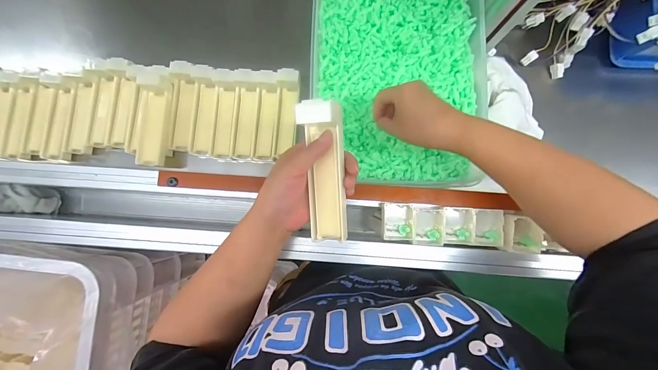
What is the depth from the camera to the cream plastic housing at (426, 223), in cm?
35.9
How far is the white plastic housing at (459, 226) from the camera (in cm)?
35.8
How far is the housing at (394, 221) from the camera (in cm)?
36.5
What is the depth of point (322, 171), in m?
0.284
